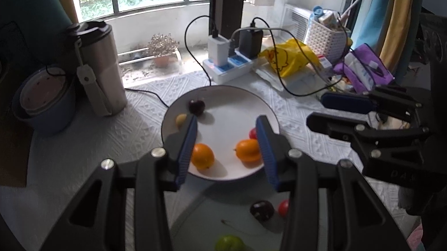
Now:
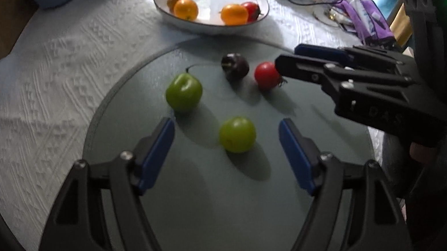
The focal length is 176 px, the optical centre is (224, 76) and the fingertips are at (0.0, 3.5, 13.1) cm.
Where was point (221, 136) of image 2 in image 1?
out of view
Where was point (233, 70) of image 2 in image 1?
[262, 217]
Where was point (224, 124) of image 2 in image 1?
out of view
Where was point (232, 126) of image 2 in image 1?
out of view
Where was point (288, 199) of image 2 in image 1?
out of view
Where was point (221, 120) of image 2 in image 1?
out of view
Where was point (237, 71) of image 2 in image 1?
[265, 218]
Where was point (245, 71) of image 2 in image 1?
[271, 213]
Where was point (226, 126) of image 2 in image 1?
out of view
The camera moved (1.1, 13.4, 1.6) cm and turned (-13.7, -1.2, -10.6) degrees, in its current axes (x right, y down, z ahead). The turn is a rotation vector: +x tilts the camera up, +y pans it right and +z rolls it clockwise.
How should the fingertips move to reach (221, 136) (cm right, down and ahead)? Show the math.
Same point in image 1: out of view, so can't triangulate
Depth by eye ≈ 12.9 cm
Right of the camera ≈ -0.3 cm
Down from the camera ≈ 4.7 cm
From the fingertips = (right, down, depth) − fingertips = (-0.3, 4.7, 12.9) − (0.0, 3.5, 13.1) = (-0.3, 1.2, -0.2) cm
Is that point where the fingertips would close? maybe
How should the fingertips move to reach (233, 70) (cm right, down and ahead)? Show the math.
Same point in image 1: (262, 217)
Lens distortion: too large to triangulate
Depth by eye ≈ 16.8 cm
Right of the camera = (x − centre x) × depth ÷ focal length = (233 − 224) × 16.8 ÷ 176 = 0.9 cm
Down from the camera = (y − centre y) × depth ÷ focal length = (70 − 76) × 16.8 ÷ 176 = -0.6 cm
From the fingertips = (right, down, depth) − fingertips = (0.9, -0.6, 16.8) − (0.0, 3.5, 13.1) = (0.9, -4.1, 3.7) cm
Is that point where the fingertips would close? no
